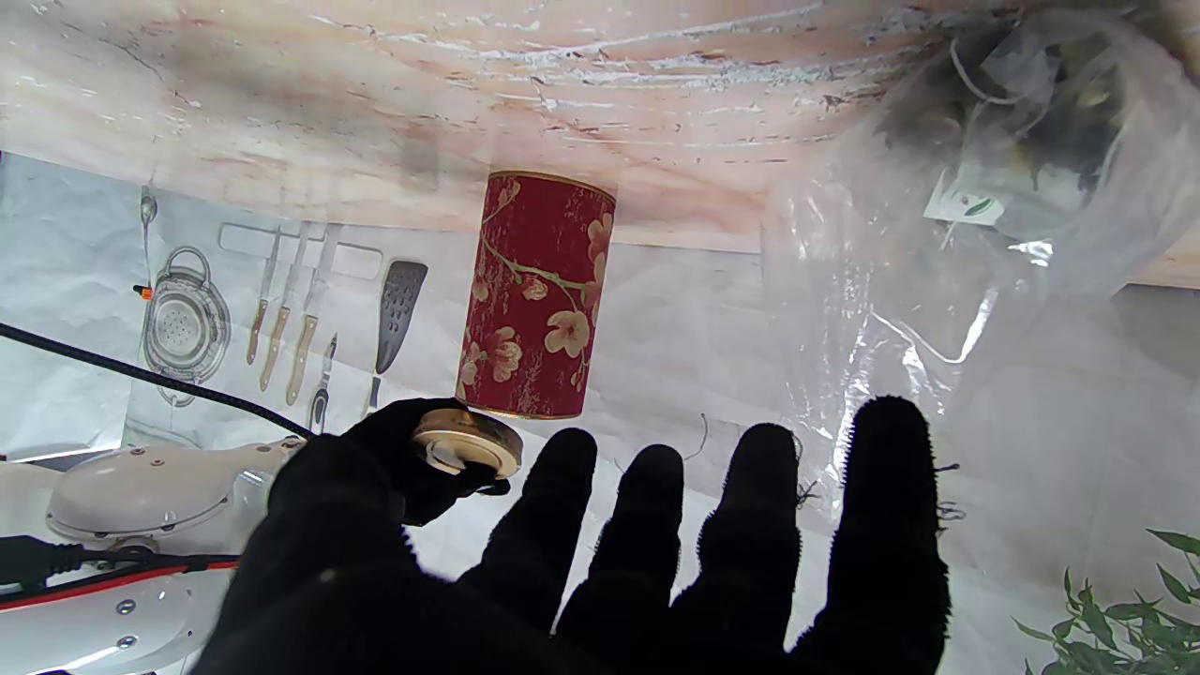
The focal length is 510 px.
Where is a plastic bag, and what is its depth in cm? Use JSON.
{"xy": [981, 212], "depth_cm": 14.5}
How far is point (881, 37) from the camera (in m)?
0.153
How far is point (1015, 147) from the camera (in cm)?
13.3
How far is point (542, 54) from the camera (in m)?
0.195
